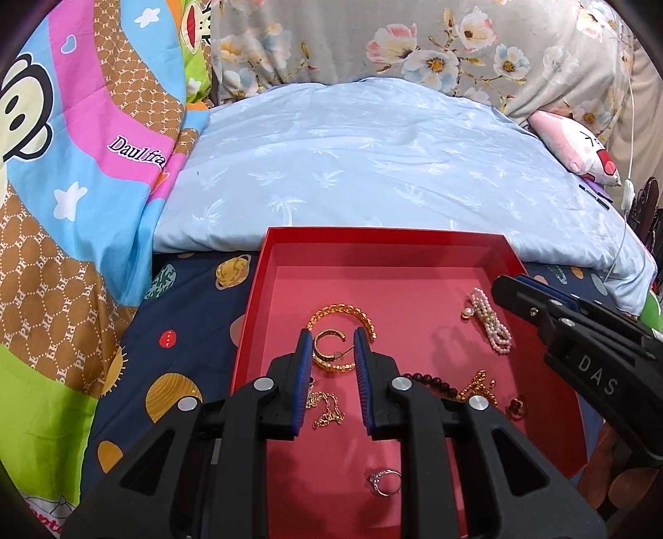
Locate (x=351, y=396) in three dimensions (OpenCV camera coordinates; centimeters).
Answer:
(1.4, 9.2, 16.8)

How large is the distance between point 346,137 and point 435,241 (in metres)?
0.29

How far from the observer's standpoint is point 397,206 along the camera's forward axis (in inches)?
10.71

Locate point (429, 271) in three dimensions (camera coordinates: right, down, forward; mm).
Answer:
(99, 3, 247)

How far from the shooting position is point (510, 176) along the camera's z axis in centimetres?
37.7

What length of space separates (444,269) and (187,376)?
26.3 centimetres

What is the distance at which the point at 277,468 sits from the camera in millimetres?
130

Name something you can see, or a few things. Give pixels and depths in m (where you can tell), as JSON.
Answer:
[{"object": "pale blue pillow", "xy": [352, 166], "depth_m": 0.332}, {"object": "pink plush toy", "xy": [576, 145]}, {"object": "red box", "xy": [265, 286], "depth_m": 0.205}, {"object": "pearl bracelet", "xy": [491, 319]}, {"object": "gold chain bracelet", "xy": [344, 309]}, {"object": "colourful monkey-print quilt", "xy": [83, 166]}]

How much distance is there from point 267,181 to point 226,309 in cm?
16.5

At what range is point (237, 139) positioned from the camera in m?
0.41

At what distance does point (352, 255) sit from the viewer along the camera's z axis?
23.9 cm

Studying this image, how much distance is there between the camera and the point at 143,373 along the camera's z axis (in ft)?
0.55

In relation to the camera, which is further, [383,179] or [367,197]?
[383,179]

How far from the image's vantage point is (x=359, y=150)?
0.37 m

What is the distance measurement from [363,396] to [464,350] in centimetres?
15.5

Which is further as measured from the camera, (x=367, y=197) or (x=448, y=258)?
(x=367, y=197)

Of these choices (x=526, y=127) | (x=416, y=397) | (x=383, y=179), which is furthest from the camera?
(x=526, y=127)

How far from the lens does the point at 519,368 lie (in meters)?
0.17
